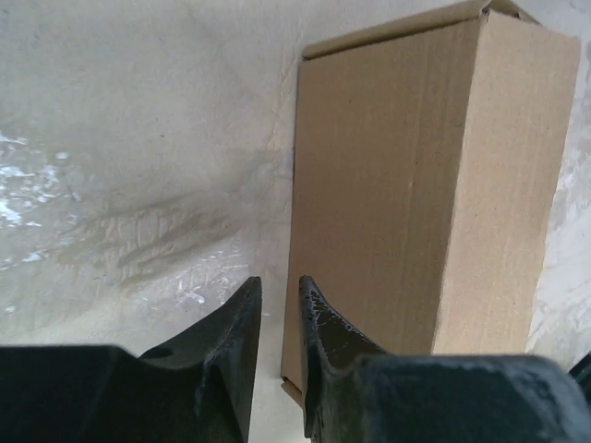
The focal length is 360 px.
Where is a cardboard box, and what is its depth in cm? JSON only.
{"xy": [431, 124], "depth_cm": 11.8}
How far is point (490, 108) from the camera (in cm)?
11.2
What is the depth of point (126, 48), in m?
0.138
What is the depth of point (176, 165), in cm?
15.7
